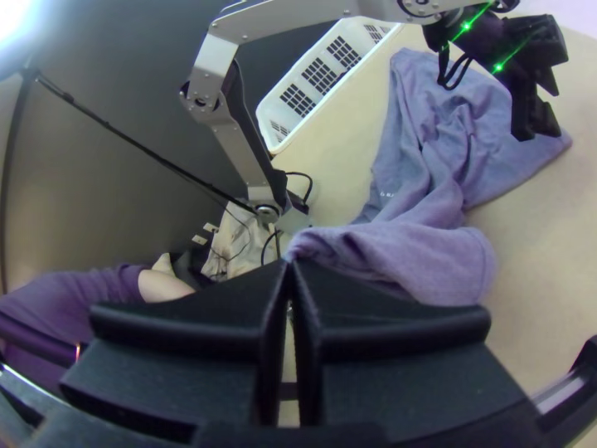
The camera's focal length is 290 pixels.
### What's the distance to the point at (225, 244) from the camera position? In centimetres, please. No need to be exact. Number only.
189

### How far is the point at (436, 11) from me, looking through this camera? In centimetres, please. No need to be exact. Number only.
16

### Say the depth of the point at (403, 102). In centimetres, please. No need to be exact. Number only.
49

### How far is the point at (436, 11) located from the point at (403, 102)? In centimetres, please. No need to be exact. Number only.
35

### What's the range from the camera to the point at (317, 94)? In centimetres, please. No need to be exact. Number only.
106

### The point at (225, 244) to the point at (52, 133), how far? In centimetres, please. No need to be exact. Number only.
144

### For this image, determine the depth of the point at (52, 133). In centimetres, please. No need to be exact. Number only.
125

